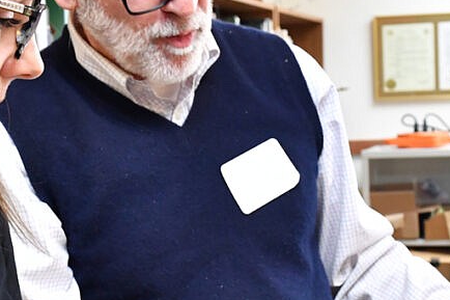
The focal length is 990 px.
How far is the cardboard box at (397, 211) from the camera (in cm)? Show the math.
Edges: (369, 202), (417, 202)
Physical size ≈ 21.6 cm
Apparent size = 417 − 369 = 48 px
Distance = focal length × physical size ÷ apparent size = 990 × 21.6 ÷ 48 = 445.5 cm
